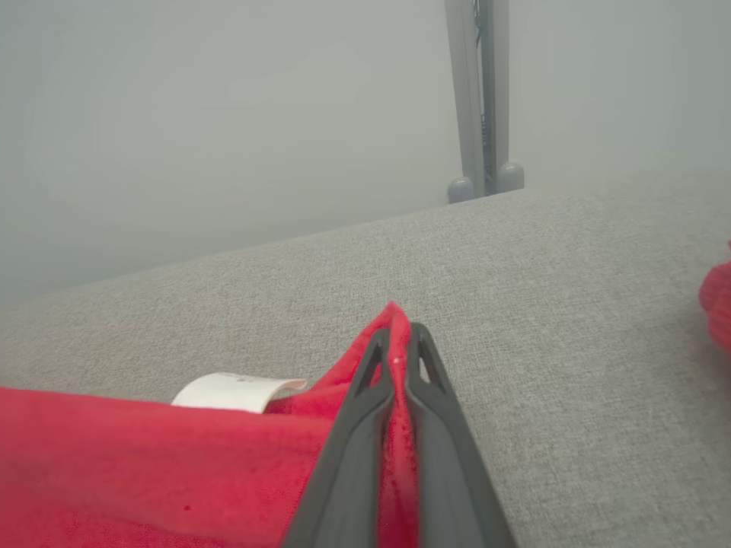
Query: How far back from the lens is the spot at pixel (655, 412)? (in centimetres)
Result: 12.8
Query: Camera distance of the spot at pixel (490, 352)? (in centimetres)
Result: 17.0
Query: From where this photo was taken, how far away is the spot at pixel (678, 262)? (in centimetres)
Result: 18.2
